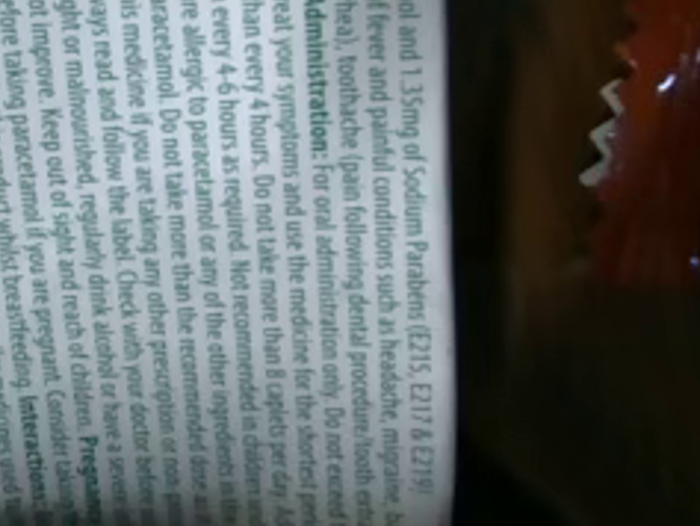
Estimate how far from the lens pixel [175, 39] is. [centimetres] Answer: 6.9 centimetres
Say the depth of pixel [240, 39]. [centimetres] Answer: 7.0 centimetres
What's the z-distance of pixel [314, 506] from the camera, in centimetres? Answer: 8.1 centimetres
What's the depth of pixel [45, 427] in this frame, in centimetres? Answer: 7.6 centimetres
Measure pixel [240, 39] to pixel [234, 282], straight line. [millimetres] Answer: 19 millimetres
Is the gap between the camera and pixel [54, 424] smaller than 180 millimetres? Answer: yes
